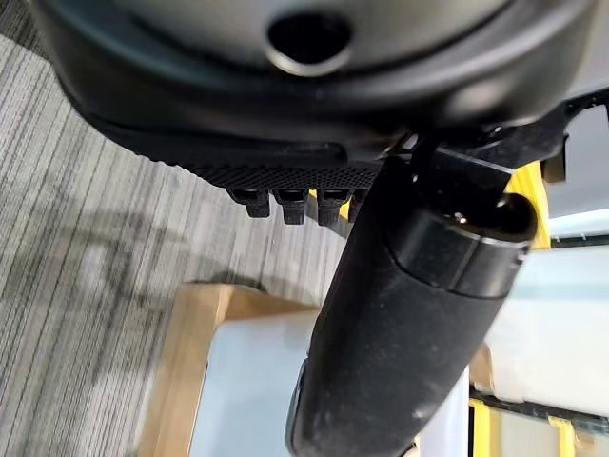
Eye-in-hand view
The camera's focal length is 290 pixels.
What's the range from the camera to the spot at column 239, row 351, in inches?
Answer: About 16.8 in.
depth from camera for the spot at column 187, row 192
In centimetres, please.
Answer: 62.3 cm or so.
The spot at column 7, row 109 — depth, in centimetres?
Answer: Roughly 43.1 cm.
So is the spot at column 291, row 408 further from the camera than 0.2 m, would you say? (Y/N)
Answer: N
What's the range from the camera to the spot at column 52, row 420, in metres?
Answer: Maybe 0.445 m.
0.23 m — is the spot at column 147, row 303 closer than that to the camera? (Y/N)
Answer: N
